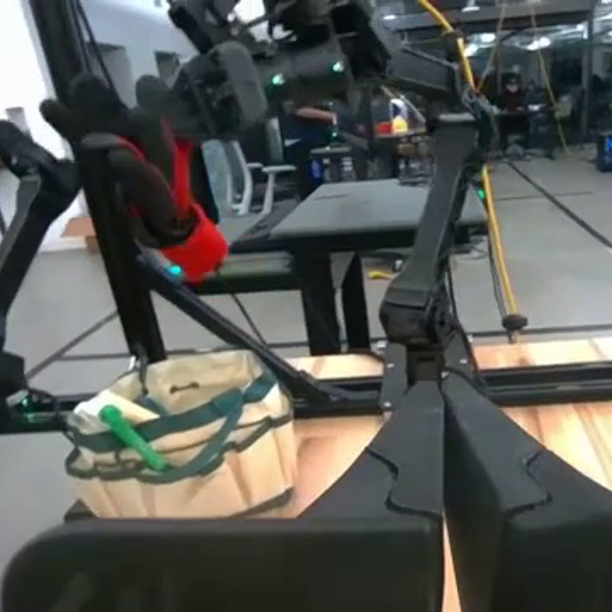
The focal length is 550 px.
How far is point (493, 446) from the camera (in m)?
0.08
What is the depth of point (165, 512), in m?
0.51
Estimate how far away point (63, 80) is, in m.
0.59
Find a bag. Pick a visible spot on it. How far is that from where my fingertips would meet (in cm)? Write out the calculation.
Where the fingertips would meet: at (439, 404), depth ≈ 10.9 cm
Bag: at (192, 459), depth ≈ 49.6 cm
Ahead = object depth - fingertip depth = 49.6 - 10.9 = 38.7 cm
Right of the fingertips ≈ -18.5 cm
Down from the fingertips ≈ 11.7 cm
Straight-line distance = √(ahead² + right² + down²) = √(38.7² + (-18.5)² + 11.7²) = 44.5 cm
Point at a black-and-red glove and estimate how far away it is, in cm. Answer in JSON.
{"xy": [158, 164], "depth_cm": 42.8}
